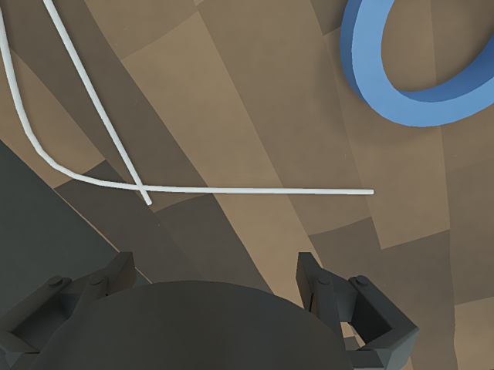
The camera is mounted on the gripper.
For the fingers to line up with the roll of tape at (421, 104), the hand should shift 12 cm to the right.
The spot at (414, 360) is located 42 cm from the end effector's fingertips.
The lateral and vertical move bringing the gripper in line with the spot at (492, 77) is 15 cm to the right and 8 cm up.
